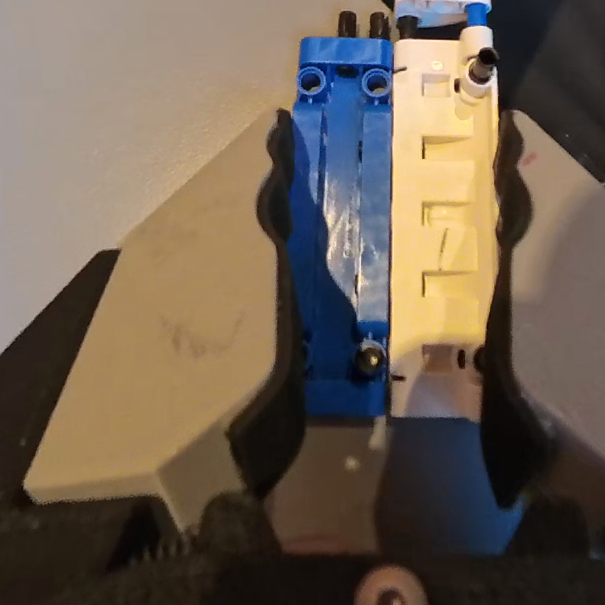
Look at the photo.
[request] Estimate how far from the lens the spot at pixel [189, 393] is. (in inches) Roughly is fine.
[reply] 3
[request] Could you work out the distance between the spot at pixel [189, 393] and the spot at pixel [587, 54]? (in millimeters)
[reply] 242
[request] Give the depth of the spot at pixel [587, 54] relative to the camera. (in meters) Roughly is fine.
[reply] 0.24
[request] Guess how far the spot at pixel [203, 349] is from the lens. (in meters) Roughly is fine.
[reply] 0.08
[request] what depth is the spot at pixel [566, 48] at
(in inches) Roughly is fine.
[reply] 10
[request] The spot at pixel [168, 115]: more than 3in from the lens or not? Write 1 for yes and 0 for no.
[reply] 1
